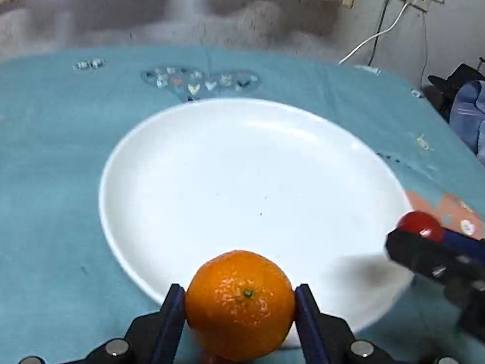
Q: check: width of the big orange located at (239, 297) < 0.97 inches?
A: no
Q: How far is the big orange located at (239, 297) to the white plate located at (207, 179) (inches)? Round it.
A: 7
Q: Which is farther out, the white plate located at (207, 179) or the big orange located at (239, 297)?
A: white plate
